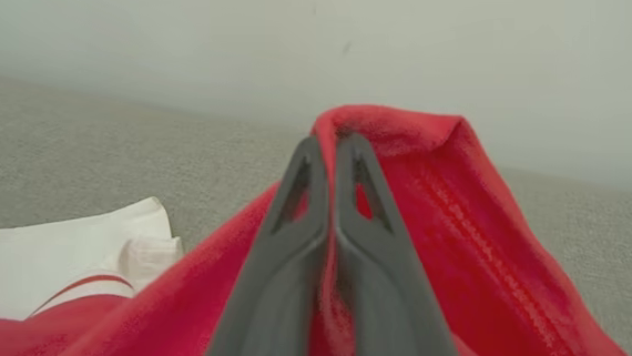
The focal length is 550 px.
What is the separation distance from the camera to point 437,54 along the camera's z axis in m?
0.500

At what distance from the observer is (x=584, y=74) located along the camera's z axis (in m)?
0.470

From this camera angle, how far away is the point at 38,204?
1.031 ft

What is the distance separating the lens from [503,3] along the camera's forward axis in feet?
1.489

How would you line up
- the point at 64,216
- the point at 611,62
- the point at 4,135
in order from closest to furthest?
1. the point at 64,216
2. the point at 4,135
3. the point at 611,62

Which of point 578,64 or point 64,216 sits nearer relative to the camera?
point 64,216

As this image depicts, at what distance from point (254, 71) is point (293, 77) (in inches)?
1.70

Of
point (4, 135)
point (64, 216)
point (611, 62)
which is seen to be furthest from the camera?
point (611, 62)

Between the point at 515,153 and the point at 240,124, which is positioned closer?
the point at 240,124

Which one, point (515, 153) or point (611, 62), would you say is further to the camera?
point (515, 153)

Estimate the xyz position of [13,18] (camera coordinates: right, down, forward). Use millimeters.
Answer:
(-351, -185, 628)

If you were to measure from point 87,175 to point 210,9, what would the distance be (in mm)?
267

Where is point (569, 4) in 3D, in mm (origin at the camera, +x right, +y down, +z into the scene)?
(217, -146, 439)

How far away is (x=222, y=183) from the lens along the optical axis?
339mm

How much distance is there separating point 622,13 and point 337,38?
0.255 metres

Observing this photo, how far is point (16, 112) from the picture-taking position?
0.409 metres

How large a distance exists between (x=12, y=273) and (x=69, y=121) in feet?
0.534

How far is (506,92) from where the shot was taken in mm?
501

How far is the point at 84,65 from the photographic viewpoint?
25.03 inches

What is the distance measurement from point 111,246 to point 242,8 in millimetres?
323

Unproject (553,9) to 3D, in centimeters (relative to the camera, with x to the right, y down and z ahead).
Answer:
(20.5, -14.4, 44.4)

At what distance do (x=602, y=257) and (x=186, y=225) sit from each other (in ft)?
0.742

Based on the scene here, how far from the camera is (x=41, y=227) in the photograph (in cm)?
29.4
